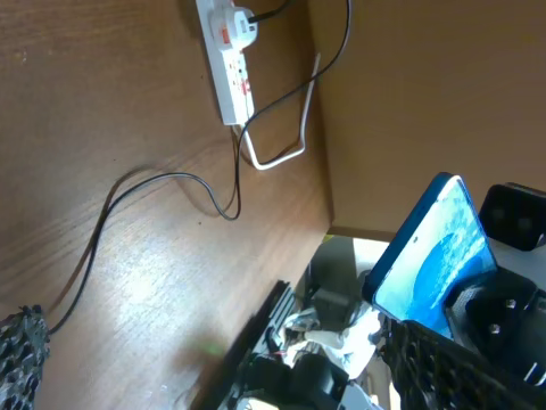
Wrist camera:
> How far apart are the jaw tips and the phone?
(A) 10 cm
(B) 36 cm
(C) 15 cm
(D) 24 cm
(C)
